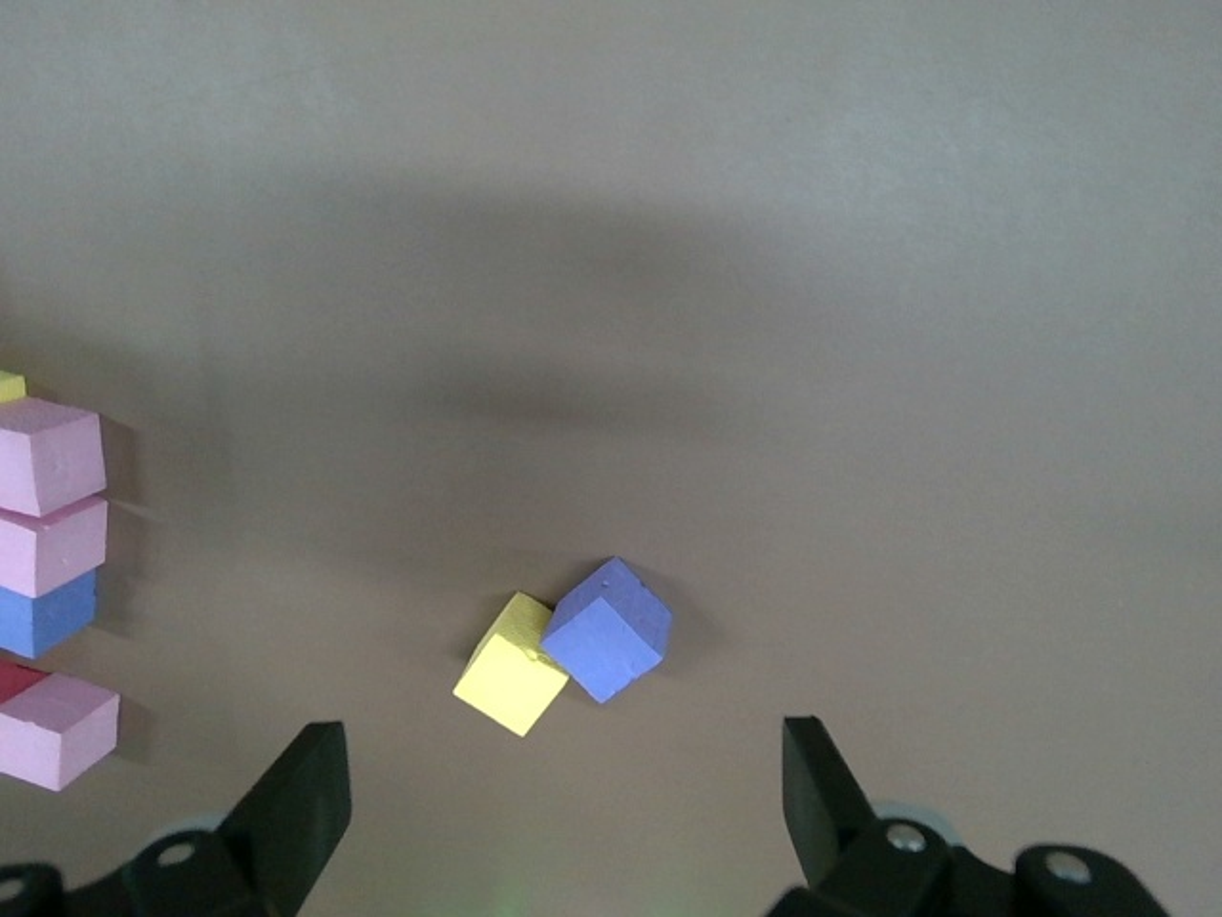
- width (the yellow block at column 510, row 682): 6 cm
